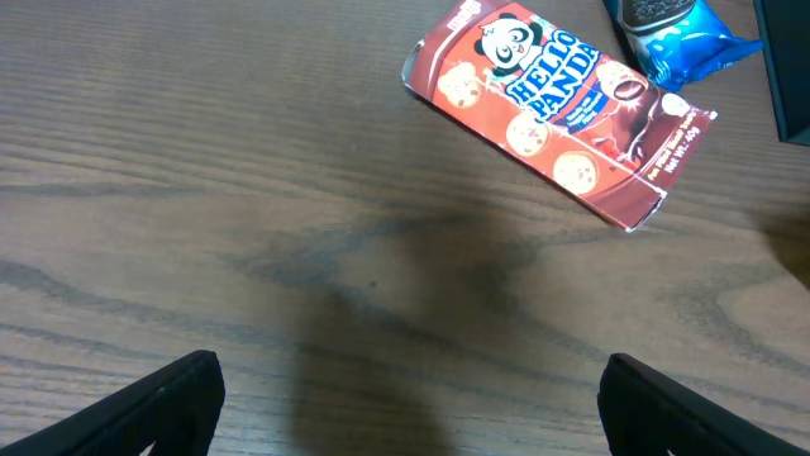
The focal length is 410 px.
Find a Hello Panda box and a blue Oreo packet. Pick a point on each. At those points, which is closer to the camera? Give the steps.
Hello Panda box: pixel (598, 128), depth ≈ 19.5 cm
Blue Oreo packet: pixel (685, 43), depth ≈ 22.3 cm
Comparison: 19.5 < 22.3
Closer to the camera: Hello Panda box
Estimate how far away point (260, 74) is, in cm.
24.6
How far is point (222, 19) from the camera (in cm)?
26.0
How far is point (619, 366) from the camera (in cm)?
8.6
